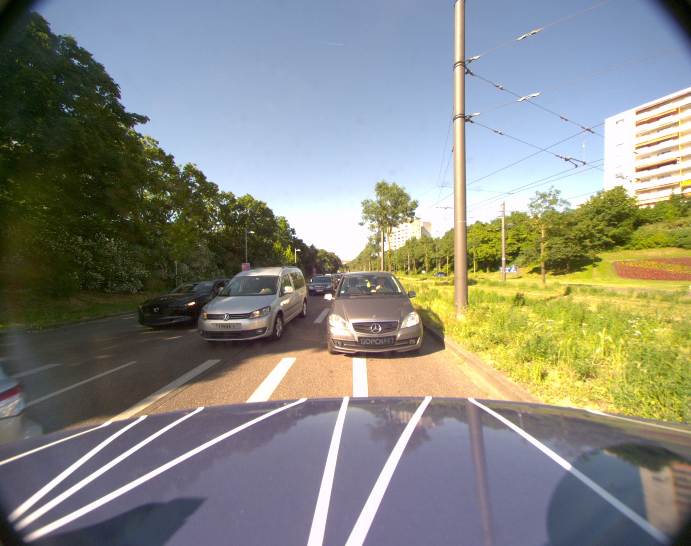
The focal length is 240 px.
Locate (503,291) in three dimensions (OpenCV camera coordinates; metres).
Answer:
(10.93, 1.11, 16.94)

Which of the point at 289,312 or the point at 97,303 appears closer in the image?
the point at 289,312

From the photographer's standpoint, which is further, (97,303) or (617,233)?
(617,233)

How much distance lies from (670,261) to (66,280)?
55.3 meters

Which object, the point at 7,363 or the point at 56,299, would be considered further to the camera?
the point at 56,299

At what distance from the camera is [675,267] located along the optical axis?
2779 centimetres

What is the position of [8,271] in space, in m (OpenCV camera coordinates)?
(-15.10, -0.20, 10.82)

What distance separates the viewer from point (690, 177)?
5253 centimetres

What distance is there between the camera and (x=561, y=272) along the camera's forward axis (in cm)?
3565

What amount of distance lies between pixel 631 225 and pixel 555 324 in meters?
45.9

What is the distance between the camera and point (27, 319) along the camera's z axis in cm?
915

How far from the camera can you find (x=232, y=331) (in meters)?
5.00

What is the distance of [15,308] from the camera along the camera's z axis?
32.7 feet

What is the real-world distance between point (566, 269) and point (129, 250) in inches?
2016

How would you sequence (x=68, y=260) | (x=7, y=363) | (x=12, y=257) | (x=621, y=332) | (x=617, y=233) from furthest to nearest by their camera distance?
1. (x=617, y=233)
2. (x=68, y=260)
3. (x=12, y=257)
4. (x=7, y=363)
5. (x=621, y=332)

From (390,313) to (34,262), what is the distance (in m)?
17.4

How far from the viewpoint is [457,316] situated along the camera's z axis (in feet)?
20.7

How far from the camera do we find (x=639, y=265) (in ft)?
99.6

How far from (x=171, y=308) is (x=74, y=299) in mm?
9695

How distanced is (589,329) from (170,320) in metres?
10.4

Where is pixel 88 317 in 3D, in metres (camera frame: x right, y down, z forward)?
(-10.63, 1.71, 9.99)

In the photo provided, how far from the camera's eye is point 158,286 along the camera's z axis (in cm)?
1729

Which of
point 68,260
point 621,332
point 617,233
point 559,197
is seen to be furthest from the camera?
point 617,233
